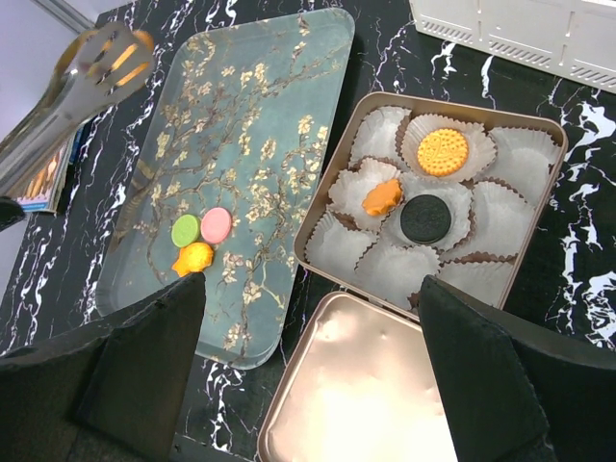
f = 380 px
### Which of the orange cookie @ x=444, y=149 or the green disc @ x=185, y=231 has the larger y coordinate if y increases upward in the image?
the orange cookie

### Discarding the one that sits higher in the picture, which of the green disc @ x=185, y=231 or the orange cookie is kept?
the green disc

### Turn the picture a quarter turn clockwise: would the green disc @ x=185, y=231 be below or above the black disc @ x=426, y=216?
above

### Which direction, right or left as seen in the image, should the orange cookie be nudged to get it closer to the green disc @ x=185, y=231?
left

